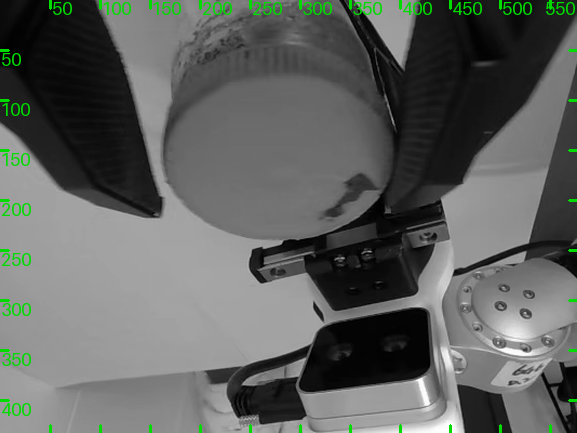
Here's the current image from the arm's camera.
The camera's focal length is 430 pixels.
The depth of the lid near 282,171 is 8.8 cm.
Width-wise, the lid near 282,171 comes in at 4.5 cm.
